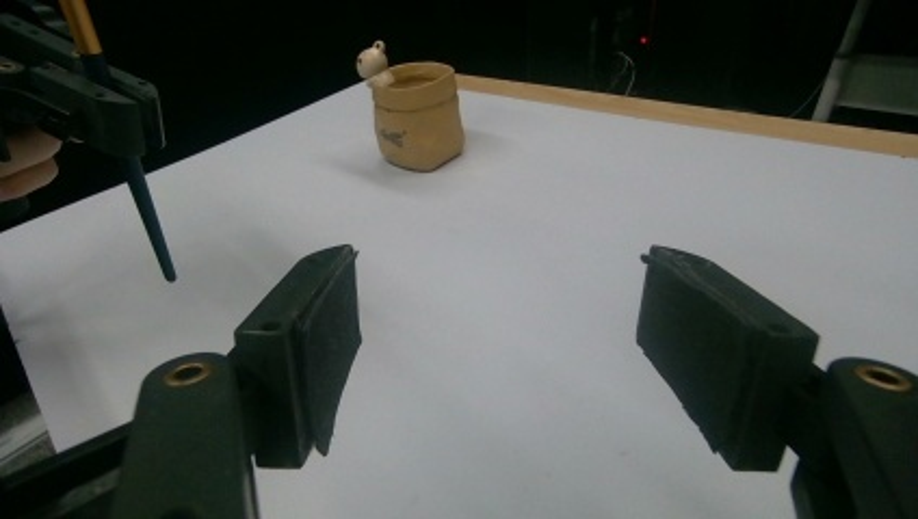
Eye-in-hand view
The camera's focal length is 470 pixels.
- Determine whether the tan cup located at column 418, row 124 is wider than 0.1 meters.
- no
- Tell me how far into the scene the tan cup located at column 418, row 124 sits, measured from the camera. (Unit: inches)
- Roughly 15.7 inches.
